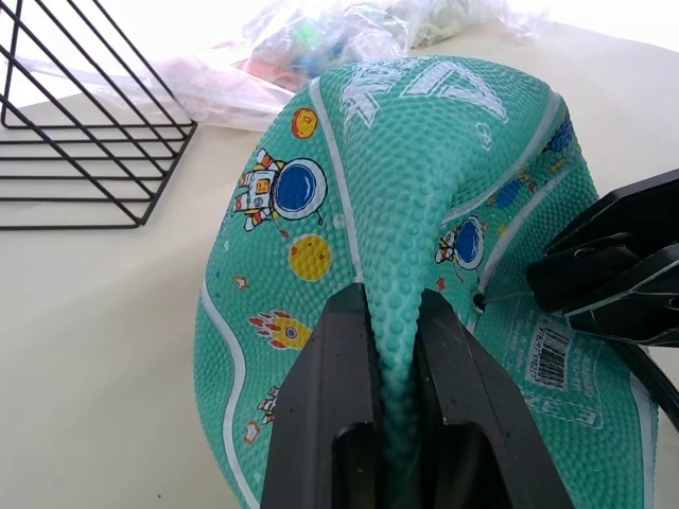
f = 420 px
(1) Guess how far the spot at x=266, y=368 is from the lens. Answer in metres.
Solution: 0.125 metres
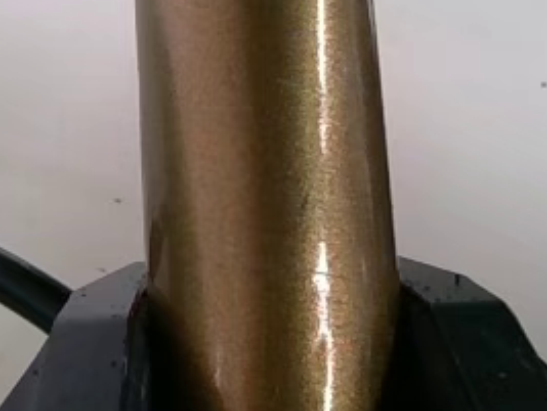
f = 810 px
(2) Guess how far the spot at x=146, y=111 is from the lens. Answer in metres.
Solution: 0.085 metres
